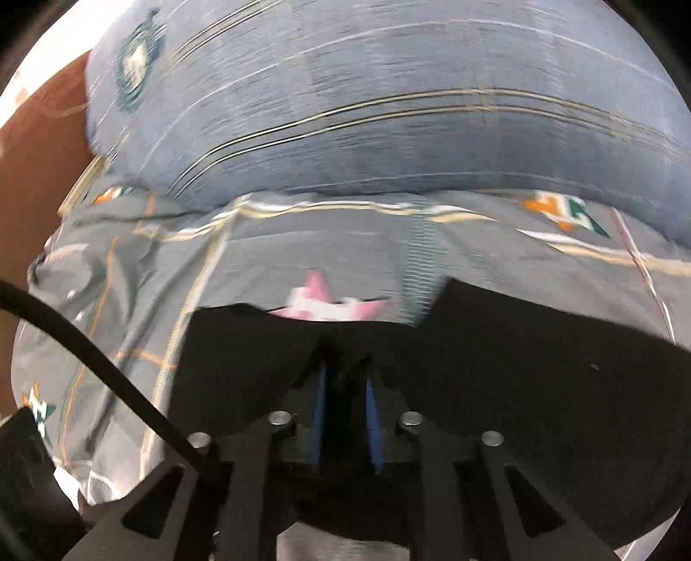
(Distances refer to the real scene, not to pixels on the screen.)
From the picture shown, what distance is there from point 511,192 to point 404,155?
119 mm

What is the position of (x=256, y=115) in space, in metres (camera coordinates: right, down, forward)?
(-0.089, -0.191, 0.220)

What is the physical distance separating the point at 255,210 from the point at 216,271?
88mm

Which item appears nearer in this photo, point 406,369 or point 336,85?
point 406,369

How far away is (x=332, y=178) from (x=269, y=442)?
0.270 metres

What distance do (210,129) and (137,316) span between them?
0.264 metres

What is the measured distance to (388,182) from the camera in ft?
0.855

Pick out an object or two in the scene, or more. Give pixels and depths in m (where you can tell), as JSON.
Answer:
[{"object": "black pants", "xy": [540, 371], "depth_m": 0.100}, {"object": "grey sheet", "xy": [130, 302], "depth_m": 0.295}, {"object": "brown wall", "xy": [39, 164]}, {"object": "pink star", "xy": [328, 302], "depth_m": 0.199}]

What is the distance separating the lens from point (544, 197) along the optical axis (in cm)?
20.4

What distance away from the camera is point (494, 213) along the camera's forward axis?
0.676ft

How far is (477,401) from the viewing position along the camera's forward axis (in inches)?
4.04

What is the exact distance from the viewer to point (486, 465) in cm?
5.2

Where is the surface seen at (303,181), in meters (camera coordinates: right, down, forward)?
(-0.043, -0.133, 0.283)

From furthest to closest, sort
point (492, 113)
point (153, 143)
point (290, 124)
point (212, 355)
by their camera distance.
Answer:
point (153, 143) → point (290, 124) → point (492, 113) → point (212, 355)

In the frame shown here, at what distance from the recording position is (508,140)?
0.174 m

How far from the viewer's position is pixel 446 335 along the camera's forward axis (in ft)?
0.411

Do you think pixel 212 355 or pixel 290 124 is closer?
pixel 212 355

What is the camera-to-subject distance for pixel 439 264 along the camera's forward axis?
19.0 cm
